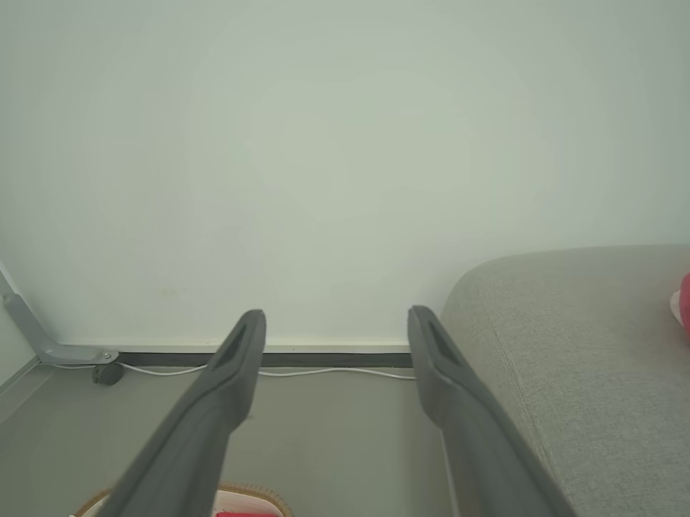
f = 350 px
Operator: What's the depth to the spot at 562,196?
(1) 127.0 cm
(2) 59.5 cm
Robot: 2
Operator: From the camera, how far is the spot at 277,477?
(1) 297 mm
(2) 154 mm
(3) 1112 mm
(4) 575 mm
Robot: 4
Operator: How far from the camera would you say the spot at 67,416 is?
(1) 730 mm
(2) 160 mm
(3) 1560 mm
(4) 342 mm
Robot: 1
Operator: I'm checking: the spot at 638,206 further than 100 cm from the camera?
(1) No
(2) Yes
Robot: 1
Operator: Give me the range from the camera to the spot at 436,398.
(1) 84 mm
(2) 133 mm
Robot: 1
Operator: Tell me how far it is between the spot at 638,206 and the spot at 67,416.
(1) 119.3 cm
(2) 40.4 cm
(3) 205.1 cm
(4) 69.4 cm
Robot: 1
